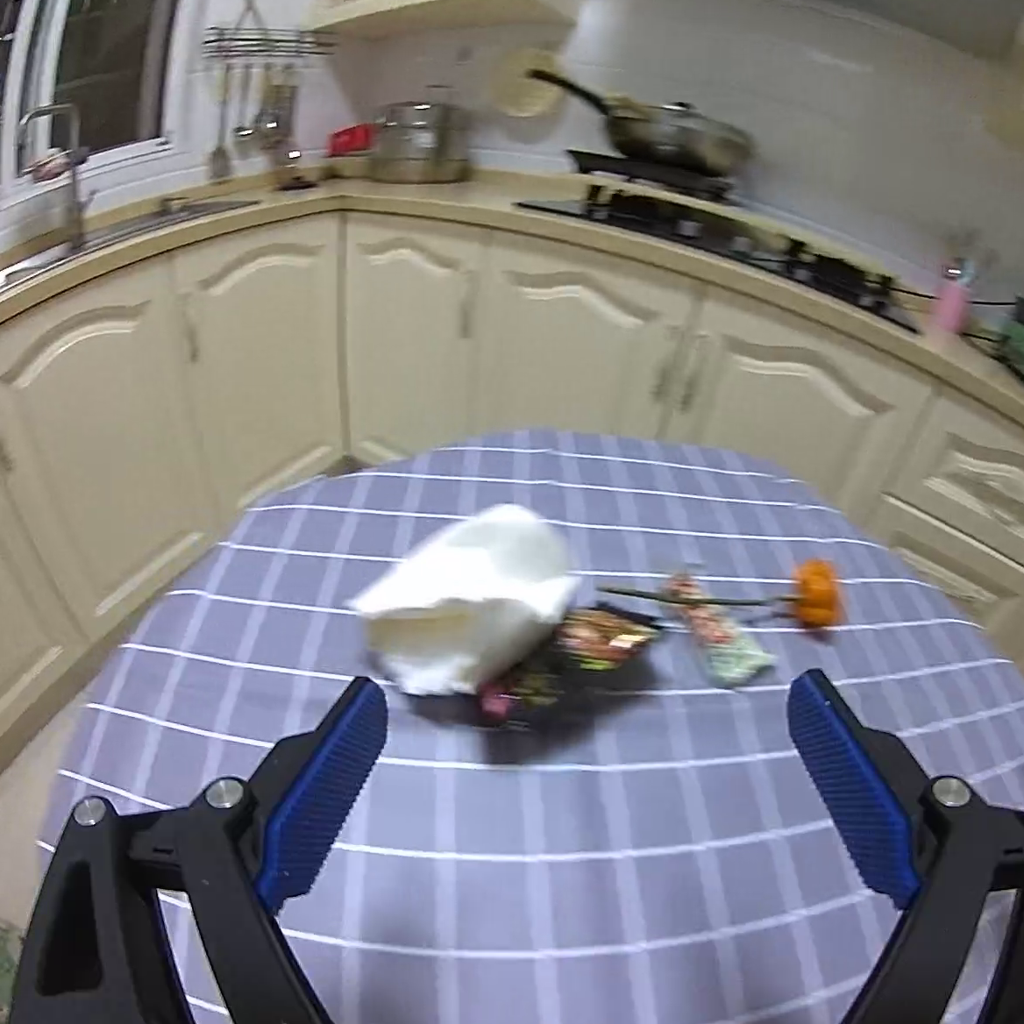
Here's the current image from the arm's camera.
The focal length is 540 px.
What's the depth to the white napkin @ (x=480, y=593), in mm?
Roughly 207 mm from the viewpoint.

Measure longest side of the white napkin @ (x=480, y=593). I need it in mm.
About 98 mm, I think.

